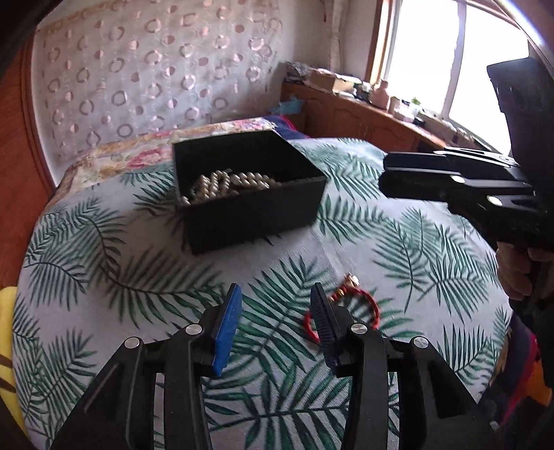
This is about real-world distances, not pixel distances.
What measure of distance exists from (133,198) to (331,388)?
11.49 inches

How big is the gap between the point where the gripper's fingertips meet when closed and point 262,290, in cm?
3.7

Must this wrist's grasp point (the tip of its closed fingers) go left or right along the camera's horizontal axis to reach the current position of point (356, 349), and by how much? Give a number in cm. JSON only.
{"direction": "right", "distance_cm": 3.0}

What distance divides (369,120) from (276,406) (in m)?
1.605

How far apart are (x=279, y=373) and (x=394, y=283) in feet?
0.439

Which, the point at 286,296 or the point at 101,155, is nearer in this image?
the point at 286,296

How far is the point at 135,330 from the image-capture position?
0.409ft

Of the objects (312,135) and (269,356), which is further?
(312,135)

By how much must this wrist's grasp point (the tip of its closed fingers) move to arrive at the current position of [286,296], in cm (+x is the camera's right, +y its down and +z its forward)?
(0.8, 1.3, 3.3)

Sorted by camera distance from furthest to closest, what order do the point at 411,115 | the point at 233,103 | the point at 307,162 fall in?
the point at 233,103
the point at 411,115
the point at 307,162

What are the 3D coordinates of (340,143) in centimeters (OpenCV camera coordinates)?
(13.5, -19.6, 40.9)

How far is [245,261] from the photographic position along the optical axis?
0.183 metres

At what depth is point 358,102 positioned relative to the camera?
130.0cm

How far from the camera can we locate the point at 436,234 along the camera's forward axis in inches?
9.41

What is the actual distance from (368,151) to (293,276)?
360 millimetres

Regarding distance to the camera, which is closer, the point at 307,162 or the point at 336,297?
the point at 336,297

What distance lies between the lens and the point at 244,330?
141 mm

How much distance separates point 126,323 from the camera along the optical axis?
127mm

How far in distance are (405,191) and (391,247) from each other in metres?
0.127

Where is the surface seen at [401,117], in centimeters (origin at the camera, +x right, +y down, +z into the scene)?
(84.6, -80.3, 110.2)

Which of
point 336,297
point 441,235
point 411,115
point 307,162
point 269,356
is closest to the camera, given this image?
point 269,356

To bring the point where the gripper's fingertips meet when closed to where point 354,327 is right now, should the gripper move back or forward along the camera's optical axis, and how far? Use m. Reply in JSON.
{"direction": "back", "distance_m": 0.056}

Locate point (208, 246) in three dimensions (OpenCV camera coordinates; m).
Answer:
(-0.059, 0.009, 0.178)

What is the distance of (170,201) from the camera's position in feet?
0.748

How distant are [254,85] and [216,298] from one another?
2201 millimetres

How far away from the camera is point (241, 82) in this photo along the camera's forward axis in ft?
5.418

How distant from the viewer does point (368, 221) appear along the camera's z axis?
0.780ft
